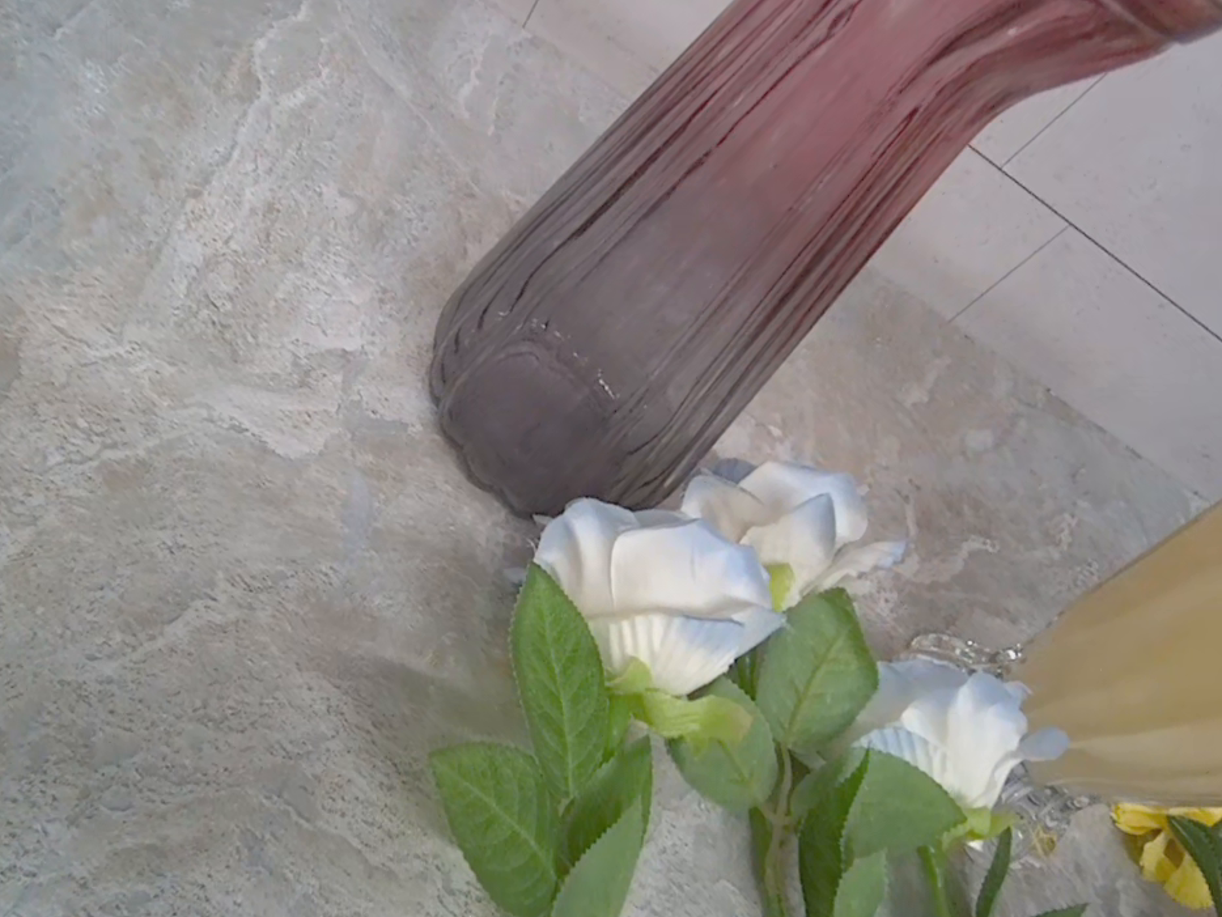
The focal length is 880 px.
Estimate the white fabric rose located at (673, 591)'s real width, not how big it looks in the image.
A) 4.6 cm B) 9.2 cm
A)
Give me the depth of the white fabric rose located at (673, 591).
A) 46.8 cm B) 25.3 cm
B)
